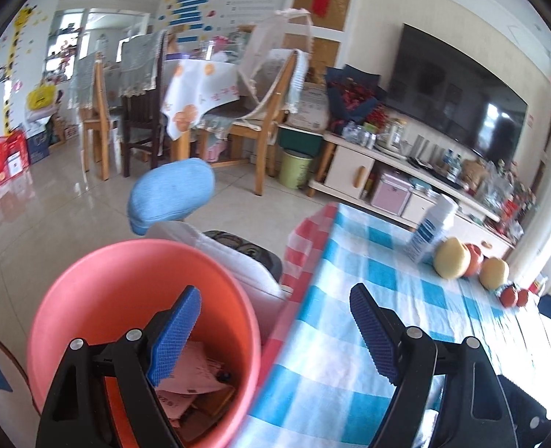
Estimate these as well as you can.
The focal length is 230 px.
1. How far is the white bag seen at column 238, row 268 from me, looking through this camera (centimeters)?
About 26.4 centimetres from the camera.
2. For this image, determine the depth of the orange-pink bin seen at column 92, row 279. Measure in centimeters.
Maybe 17.3 centimetres.
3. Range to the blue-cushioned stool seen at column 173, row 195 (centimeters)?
It's about 45.0 centimetres away.
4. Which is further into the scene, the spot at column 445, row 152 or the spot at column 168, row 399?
My answer is the spot at column 445, row 152.
